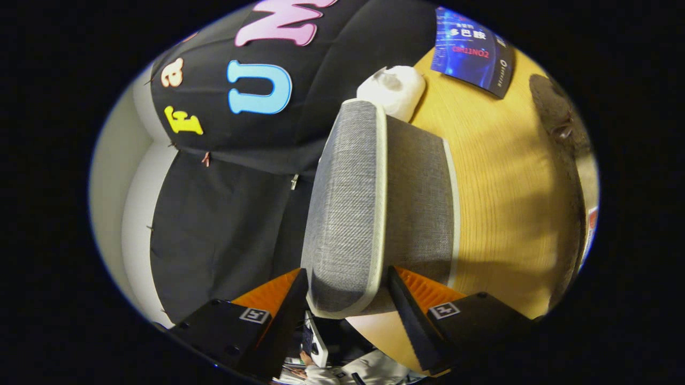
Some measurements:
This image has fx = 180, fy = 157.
The depth at the storage box at x=423, y=203 is 18.1 centimetres.
The white shoe at x=393, y=87 is at a depth of 26.9 centimetres.
The range from the camera to the point at x=264, y=249 is 92.9 centimetres.
The additional distance from the camera to the point at x=248, y=139, beyond the point at x=280, y=117, is 16.1 centimetres.
A string stretched from the storage box at x=423, y=203 to the white shoe at x=393, y=87 would measure 27.1 centimetres.
